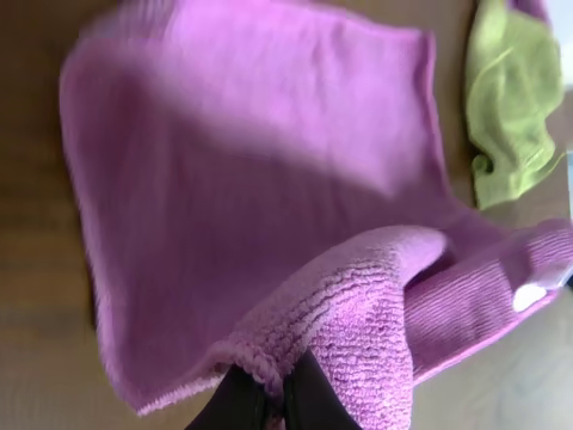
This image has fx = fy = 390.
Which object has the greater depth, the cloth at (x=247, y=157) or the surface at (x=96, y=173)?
the cloth at (x=247, y=157)
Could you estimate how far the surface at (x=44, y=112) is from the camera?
about 0.133 meters
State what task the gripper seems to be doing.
It seems to be folding or spreading out a towel.
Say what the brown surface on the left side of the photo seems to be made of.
It seems to be made of wood.
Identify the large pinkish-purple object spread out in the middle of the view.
It is a cloth that looks like a towel.
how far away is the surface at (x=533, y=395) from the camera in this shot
about 0.582 meters
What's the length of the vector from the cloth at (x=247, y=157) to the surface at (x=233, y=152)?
about 0.009 meters
